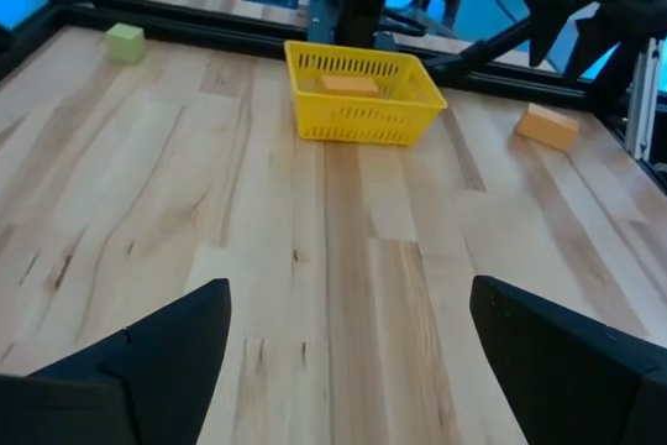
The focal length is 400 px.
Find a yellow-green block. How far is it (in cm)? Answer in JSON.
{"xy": [125, 36], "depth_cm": 43.5}
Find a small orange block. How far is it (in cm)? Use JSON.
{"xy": [545, 125], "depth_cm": 47.5}
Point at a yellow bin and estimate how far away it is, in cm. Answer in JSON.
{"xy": [388, 119], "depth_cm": 39.4}
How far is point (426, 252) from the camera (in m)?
0.327
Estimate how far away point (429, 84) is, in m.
0.419
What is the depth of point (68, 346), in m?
0.228
